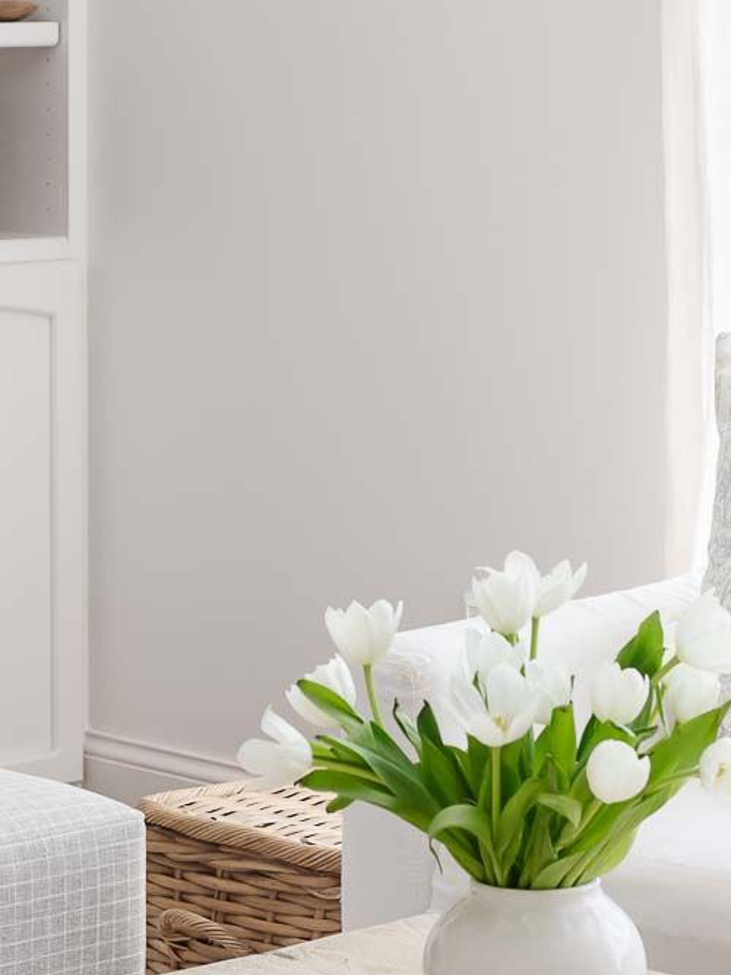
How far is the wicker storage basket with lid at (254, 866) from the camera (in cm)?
402.0
